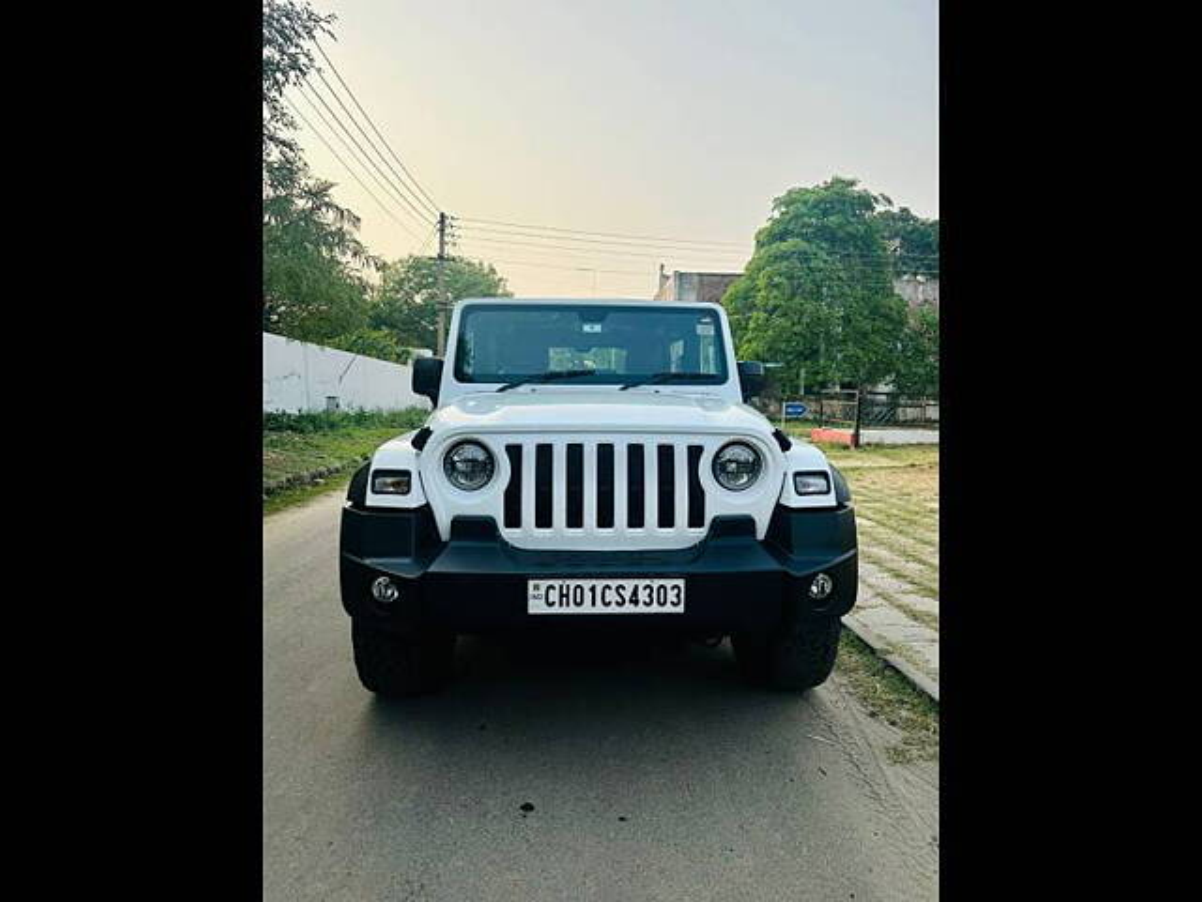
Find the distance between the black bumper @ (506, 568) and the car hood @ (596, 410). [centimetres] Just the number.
72
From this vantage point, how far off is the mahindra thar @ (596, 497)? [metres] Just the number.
3.16
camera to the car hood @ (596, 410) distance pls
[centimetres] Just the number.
341
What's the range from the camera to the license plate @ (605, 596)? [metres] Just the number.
3.05
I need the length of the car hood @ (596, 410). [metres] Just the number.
1.22
